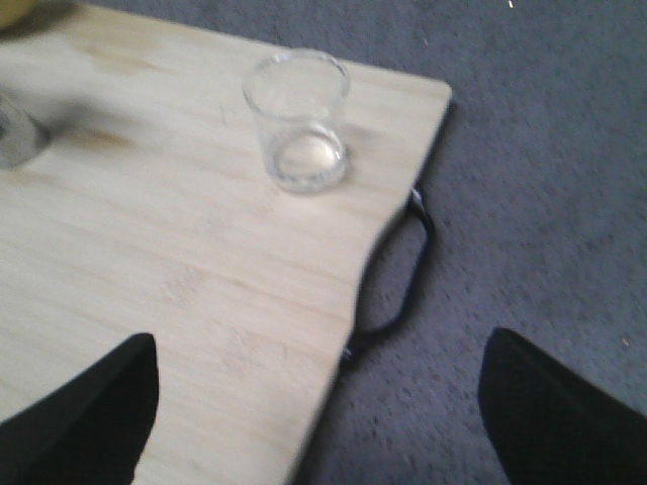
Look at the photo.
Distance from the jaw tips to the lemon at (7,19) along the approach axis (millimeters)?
roughly 274 mm
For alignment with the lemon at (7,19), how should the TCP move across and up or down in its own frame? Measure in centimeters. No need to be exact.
22 cm left, 9 cm up
